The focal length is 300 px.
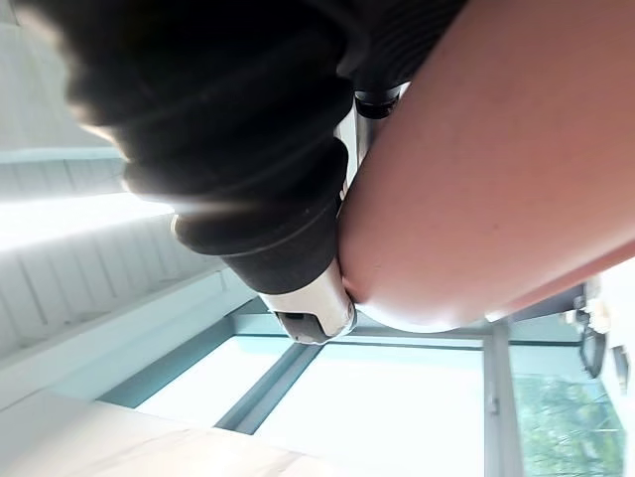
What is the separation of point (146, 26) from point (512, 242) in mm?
76

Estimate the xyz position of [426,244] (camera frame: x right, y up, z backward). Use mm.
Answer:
(29, 2, -74)

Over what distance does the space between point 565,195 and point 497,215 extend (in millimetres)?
11

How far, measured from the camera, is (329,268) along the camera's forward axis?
0.274 ft

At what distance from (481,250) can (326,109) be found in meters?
0.047

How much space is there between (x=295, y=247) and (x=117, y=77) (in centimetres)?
4.3

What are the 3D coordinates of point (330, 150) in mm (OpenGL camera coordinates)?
(4, 21, -62)

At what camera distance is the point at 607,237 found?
0.192 ft

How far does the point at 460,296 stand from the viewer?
0.264 ft

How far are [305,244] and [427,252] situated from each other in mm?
31

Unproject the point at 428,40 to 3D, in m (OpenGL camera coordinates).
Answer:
(0.025, 0.045, -0.063)

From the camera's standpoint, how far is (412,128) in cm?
6.2

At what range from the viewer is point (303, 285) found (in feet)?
0.268

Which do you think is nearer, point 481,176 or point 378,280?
point 481,176

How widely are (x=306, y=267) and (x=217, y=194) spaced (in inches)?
1.22

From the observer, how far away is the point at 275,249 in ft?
0.219

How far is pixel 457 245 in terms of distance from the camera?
0.231ft

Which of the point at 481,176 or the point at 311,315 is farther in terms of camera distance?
the point at 311,315

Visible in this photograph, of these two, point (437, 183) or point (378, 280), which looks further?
point (378, 280)

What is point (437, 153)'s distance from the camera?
2.38 inches

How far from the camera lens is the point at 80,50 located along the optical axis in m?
0.042
